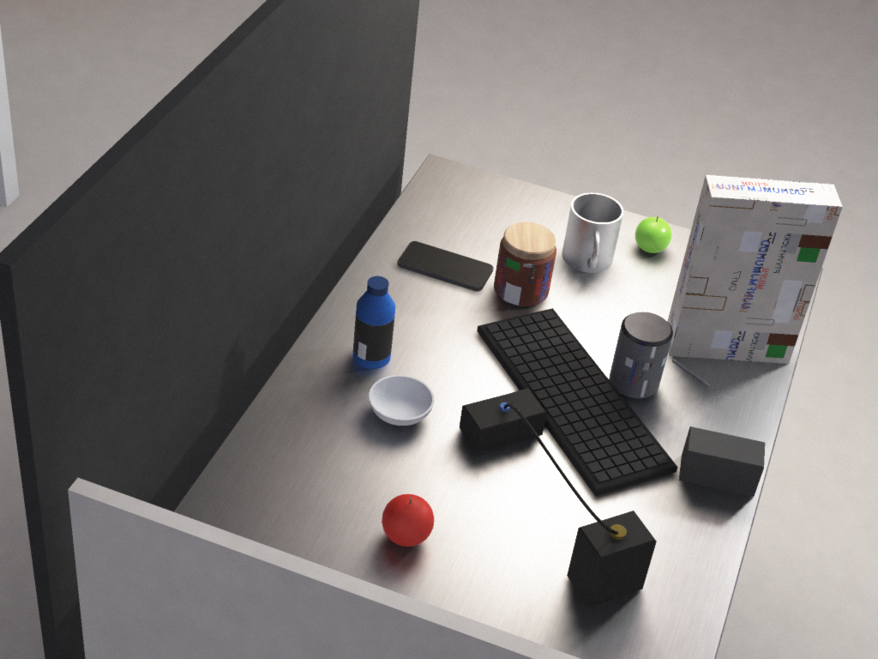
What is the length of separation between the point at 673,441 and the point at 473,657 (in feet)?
2.151

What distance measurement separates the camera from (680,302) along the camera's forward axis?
83.08 inches

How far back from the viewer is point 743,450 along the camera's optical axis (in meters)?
1.933

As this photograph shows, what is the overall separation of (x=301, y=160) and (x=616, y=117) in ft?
6.501

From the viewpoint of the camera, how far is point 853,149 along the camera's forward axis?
3.870 meters

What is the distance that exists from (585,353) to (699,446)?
0.870ft

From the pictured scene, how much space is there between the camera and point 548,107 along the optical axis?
388.3 cm

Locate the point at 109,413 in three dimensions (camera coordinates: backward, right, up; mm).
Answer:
(-1675, -385, -98)

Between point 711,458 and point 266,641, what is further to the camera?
point 711,458

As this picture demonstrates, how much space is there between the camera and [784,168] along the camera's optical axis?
3.765 m

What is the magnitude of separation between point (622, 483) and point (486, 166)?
182.2 cm

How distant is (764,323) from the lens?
6.954 feet

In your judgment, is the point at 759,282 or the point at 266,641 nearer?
the point at 266,641

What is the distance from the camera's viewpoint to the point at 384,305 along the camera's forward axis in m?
2.011

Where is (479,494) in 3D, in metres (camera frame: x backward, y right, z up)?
(-1.906, 0.054, -0.219)

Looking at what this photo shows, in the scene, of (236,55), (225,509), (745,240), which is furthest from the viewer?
(745,240)

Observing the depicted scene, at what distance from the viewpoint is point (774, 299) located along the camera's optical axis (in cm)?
209.0
